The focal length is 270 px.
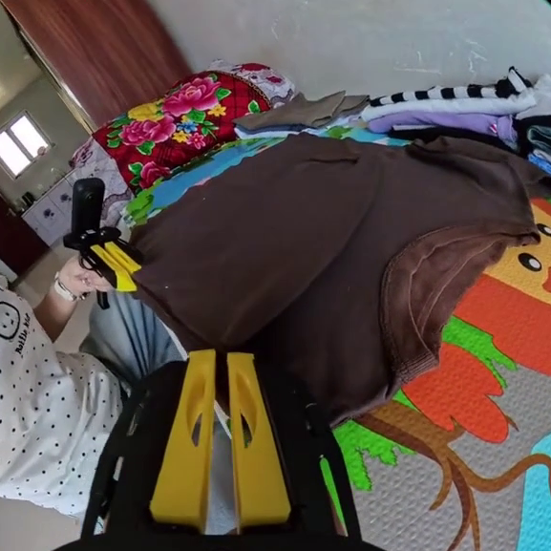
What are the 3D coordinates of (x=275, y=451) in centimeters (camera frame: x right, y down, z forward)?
(0.2, 4.8, 6.4)

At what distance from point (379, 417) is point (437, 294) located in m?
0.12

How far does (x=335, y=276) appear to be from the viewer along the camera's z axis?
0.27 meters

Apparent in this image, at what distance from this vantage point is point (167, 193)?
2.477ft

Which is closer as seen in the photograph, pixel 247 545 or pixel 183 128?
pixel 247 545

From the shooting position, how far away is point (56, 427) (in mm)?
247

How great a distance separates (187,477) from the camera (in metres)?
0.05

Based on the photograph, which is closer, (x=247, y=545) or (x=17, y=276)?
(x=247, y=545)

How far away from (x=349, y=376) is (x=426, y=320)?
81 millimetres

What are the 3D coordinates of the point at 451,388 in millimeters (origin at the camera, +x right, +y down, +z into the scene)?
(128, 68, 159)

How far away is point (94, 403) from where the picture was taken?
329 mm

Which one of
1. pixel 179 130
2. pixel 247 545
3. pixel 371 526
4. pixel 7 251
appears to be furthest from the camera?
pixel 7 251

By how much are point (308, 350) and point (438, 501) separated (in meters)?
0.14

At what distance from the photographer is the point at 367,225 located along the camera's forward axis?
325mm

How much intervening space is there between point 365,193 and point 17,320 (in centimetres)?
52.7

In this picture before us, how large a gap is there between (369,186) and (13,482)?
0.68 m

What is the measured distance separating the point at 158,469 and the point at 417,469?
0.15 m

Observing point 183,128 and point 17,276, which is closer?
point 183,128

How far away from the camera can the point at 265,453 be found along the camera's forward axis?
0.06 metres

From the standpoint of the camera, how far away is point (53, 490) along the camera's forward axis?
214 mm

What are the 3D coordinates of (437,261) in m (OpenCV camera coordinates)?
(0.162, -0.023, 0.253)

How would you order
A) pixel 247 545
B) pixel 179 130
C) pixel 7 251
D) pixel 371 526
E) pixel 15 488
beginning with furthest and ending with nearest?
pixel 7 251 > pixel 179 130 > pixel 15 488 > pixel 371 526 > pixel 247 545

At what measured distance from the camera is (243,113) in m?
0.98
